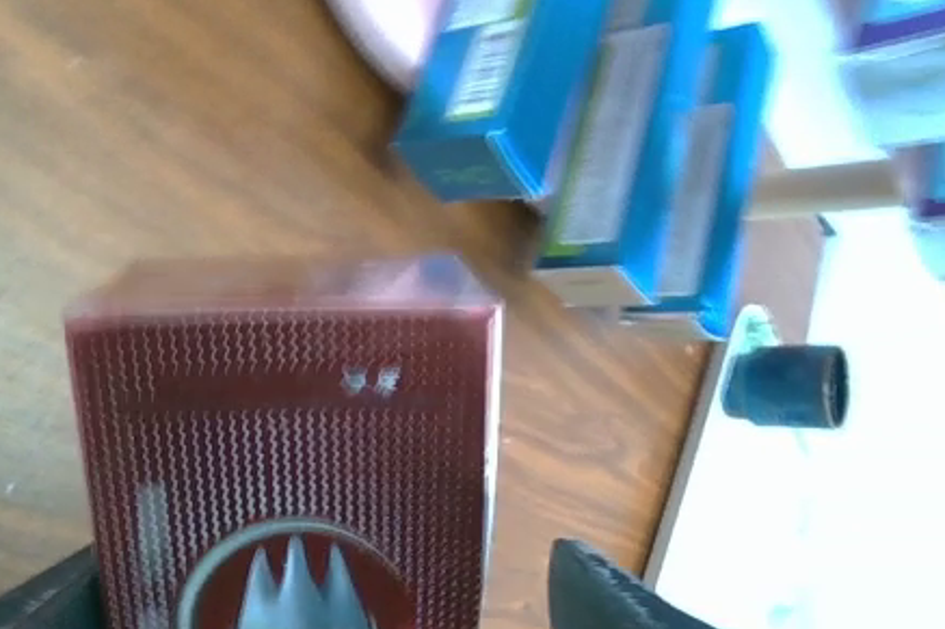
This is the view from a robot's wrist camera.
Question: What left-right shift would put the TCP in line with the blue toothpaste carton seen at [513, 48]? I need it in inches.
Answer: Right by 2.2 inches

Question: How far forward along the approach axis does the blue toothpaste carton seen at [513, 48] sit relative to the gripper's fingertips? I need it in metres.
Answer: 0.234 metres

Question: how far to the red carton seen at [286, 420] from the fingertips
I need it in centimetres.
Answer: 5.4 centimetres

